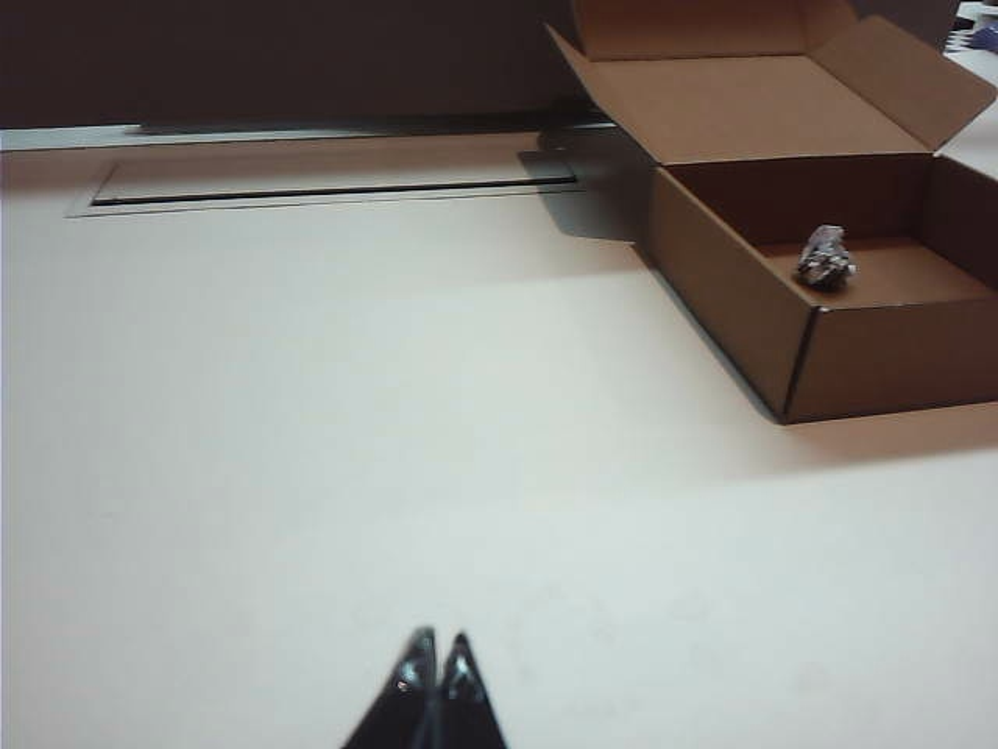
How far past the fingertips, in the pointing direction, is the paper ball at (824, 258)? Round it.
~36 centimeters.

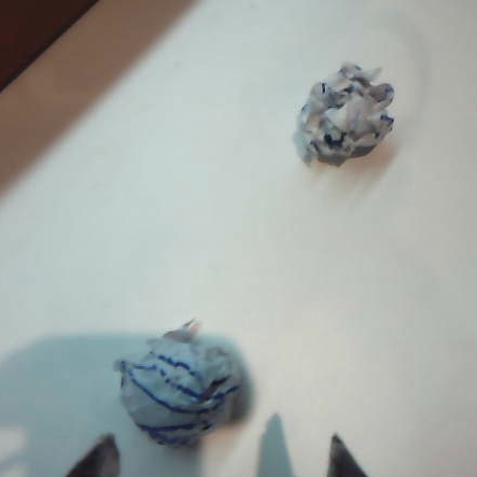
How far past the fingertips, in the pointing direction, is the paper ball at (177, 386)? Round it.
~4 centimeters.

